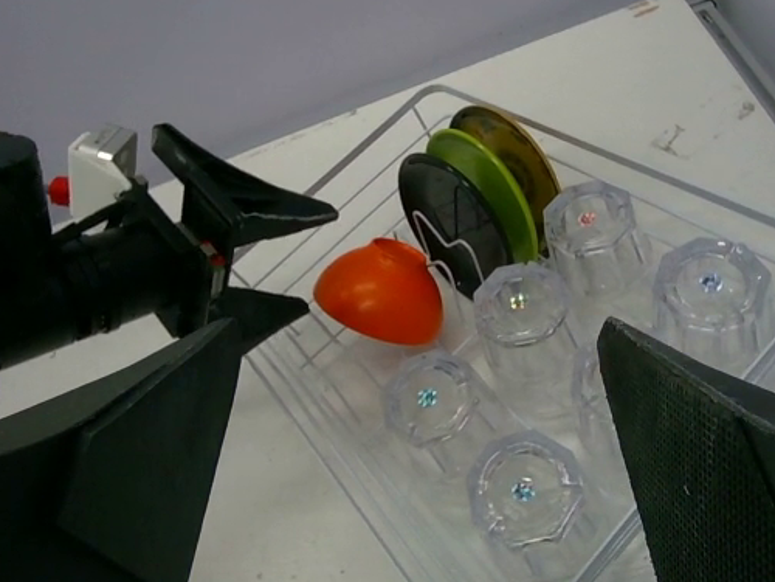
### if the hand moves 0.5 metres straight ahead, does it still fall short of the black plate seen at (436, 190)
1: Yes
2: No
2: No

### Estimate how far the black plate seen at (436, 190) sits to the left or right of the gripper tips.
Right by 0.014 metres

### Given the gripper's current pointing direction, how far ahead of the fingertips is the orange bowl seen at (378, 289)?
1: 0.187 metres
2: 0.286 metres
1: 0.187 metres

